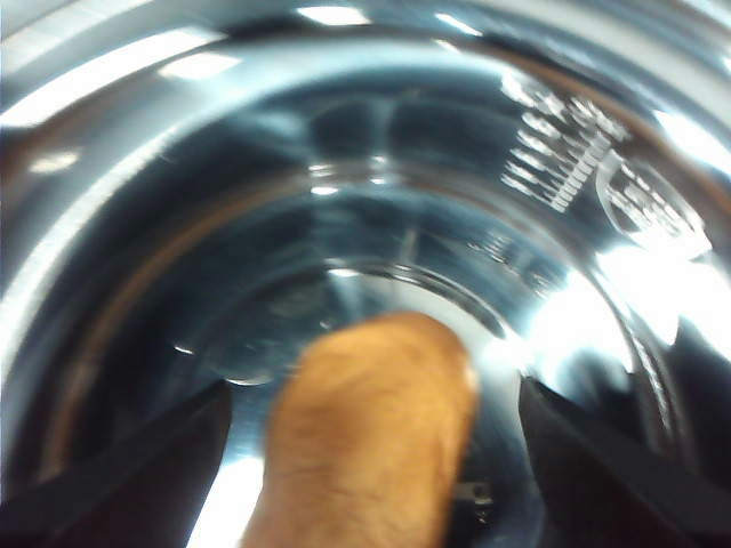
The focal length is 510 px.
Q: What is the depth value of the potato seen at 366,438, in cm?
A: 10.7 cm
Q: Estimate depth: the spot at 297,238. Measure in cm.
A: 18.1 cm
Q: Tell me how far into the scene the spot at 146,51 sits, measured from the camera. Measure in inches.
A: 4.8 in
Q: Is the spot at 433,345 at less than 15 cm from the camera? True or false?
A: true
